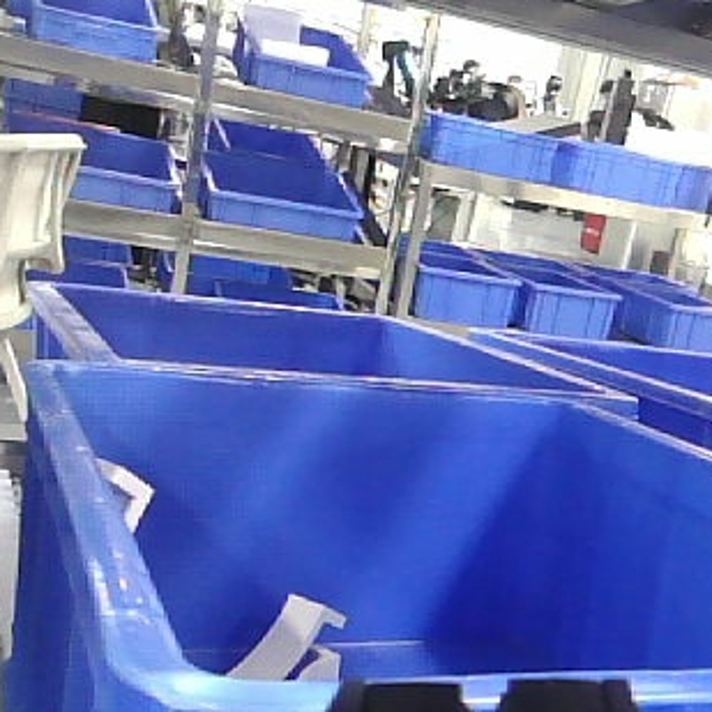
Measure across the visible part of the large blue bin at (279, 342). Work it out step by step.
Actual span ≈ 38.5 cm
Edges: (37, 318), (558, 371)
Span in the image = √((558 − 37)² + (371 − 318)²) = 524 px
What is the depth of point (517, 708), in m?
0.11
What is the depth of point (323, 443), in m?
0.66
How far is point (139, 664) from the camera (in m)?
0.23
